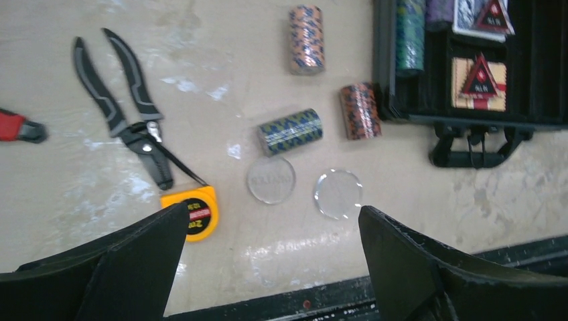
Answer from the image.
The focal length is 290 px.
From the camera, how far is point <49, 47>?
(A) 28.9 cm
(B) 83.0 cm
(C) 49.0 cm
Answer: A
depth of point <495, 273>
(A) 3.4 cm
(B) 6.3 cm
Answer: B
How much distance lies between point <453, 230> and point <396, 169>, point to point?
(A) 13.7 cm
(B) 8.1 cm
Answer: A
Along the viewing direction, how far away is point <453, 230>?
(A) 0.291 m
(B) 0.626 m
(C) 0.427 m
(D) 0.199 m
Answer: C
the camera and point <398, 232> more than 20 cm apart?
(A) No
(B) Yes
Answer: A
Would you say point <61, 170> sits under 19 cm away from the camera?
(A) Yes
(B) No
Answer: B
